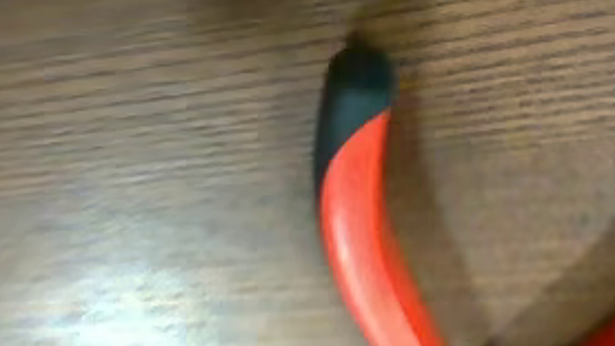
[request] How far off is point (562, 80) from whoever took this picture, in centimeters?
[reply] 11.3cm
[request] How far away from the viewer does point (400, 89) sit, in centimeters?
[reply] 11.9cm
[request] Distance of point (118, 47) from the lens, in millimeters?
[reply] 125mm
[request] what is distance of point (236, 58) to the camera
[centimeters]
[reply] 12.2cm
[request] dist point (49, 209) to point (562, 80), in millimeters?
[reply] 98mm
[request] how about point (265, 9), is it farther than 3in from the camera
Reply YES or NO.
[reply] YES
